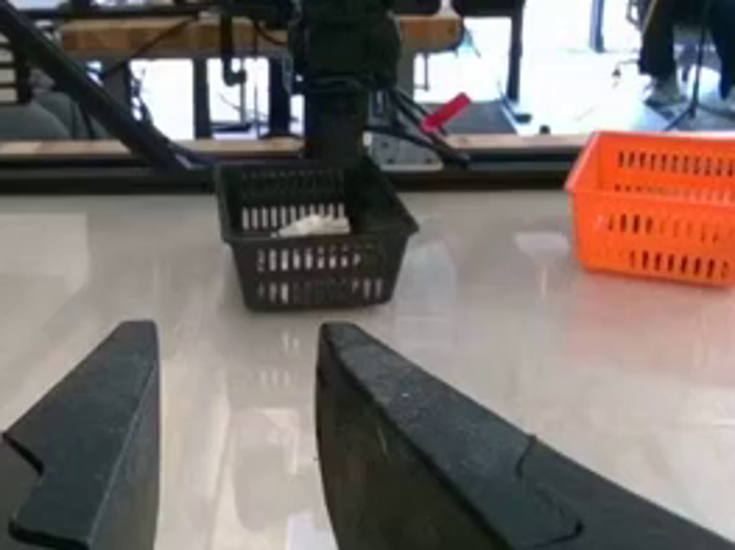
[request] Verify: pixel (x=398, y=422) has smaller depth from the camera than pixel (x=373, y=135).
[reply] Yep
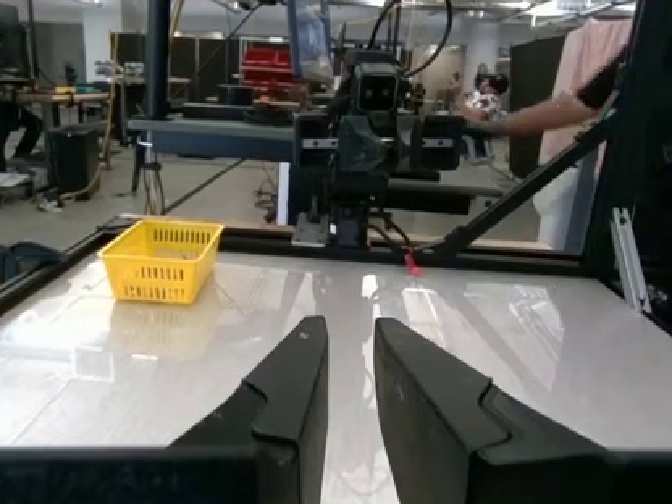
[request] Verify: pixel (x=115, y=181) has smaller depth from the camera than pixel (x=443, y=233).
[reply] Nope
